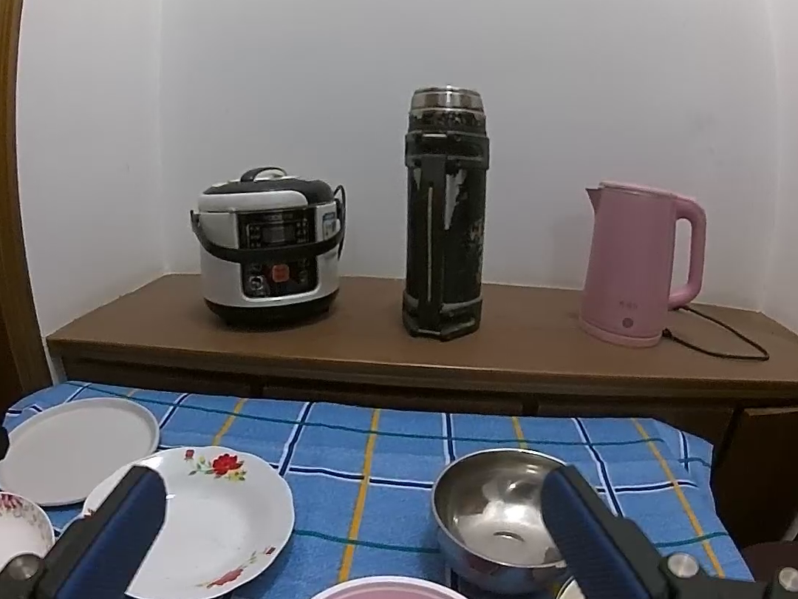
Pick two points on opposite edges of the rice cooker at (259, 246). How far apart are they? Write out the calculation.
True span ≈ 19.5 cm
Edges: (199, 246), (342, 246)
Apparent span = 342 − 199 = 143 px
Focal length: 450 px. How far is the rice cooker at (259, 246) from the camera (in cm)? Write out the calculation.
Distance = focal length × true span / apparent span = 450 × 19.5 / 143 = 61.4 cm
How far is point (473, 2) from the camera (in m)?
0.66
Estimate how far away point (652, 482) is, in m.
0.35
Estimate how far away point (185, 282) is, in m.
0.87
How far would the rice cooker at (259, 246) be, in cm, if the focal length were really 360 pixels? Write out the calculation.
Distance = focal length × true span / apparent span = 360 × 19.5 / 143 = 49.1 cm
